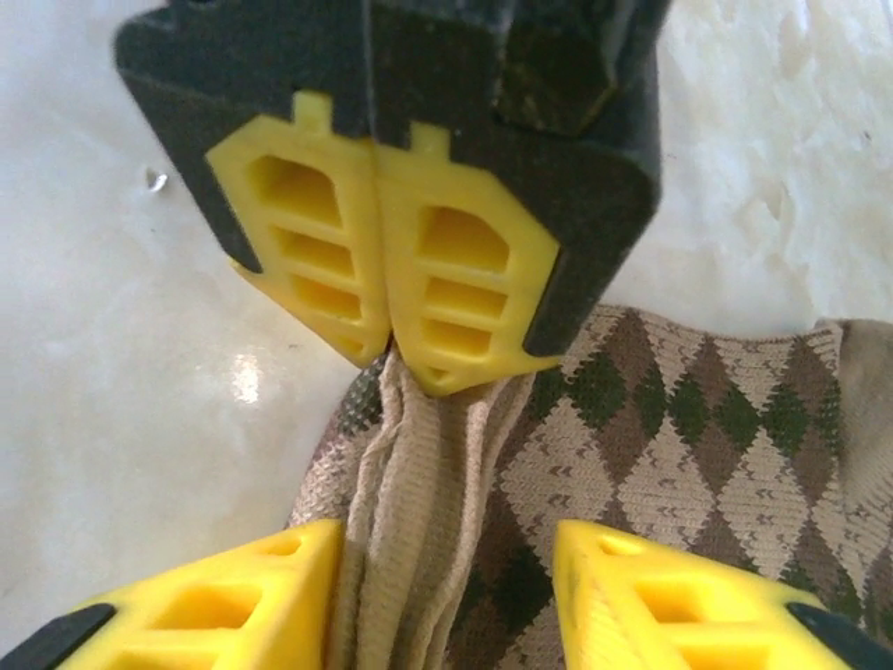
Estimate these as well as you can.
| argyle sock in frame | yes |
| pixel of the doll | can't see any doll |
